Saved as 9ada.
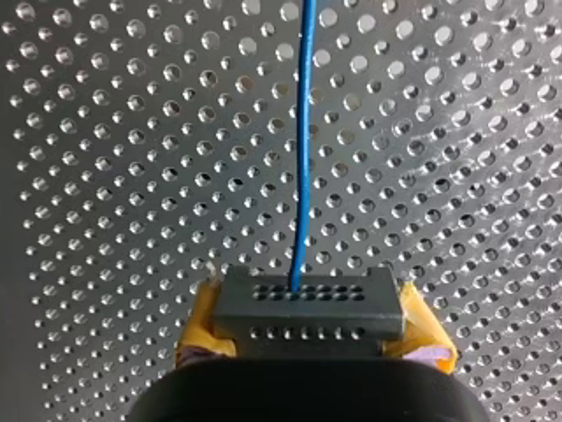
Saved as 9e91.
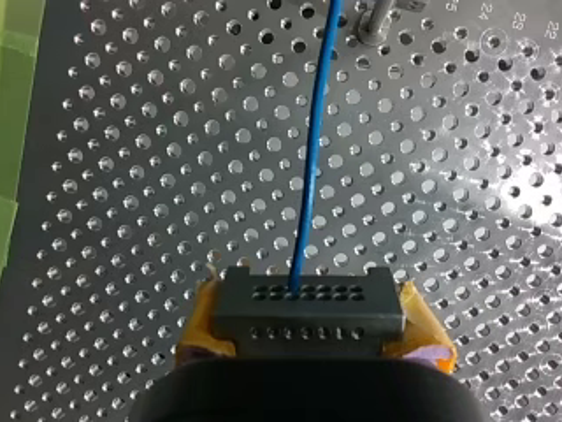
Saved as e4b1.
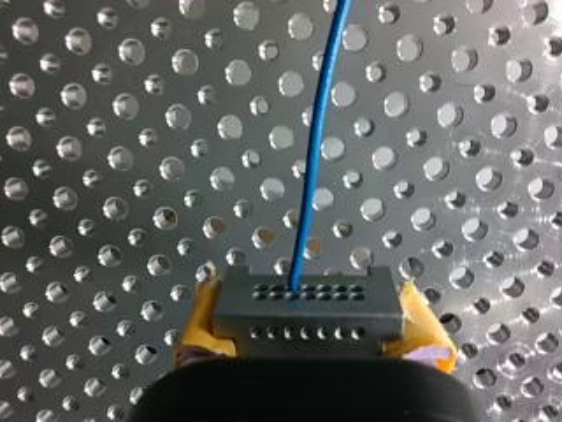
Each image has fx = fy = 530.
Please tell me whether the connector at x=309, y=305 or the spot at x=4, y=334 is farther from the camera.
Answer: the spot at x=4, y=334
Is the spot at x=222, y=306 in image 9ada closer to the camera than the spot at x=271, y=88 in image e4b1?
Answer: yes
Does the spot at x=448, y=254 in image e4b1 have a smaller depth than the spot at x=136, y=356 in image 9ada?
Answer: yes
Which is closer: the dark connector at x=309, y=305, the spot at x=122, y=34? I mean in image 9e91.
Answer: the dark connector at x=309, y=305
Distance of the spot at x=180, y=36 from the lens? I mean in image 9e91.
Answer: approx. 0.325m
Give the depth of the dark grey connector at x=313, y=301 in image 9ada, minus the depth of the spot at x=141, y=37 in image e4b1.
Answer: -0.079m
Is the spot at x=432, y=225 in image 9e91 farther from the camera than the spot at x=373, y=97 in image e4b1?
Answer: yes
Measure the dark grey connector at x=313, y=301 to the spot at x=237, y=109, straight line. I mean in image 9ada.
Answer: approx. 0.199m
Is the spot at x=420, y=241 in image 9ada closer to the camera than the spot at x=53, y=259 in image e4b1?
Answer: no
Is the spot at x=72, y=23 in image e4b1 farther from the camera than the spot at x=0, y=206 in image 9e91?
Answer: no
